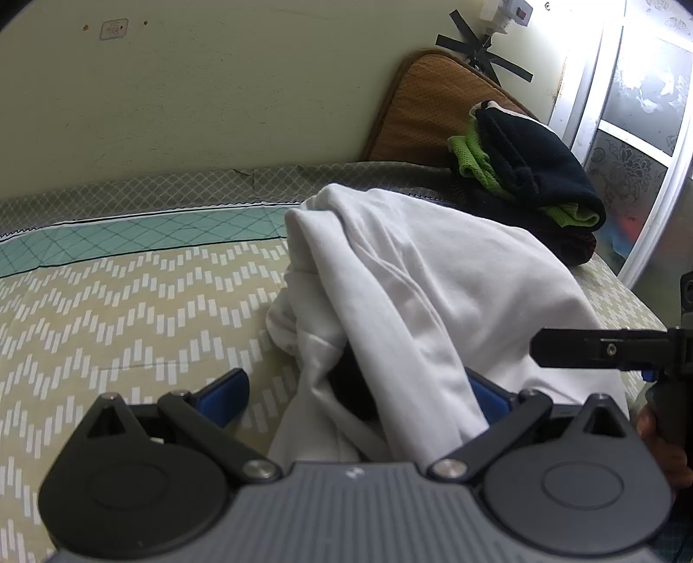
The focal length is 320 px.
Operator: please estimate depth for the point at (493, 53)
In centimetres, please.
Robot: That's 39.0 cm.
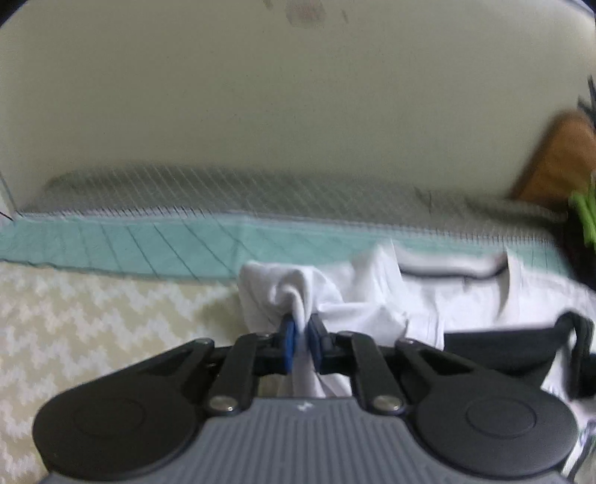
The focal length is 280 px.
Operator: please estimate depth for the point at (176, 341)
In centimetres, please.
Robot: That's 17.2 cm.
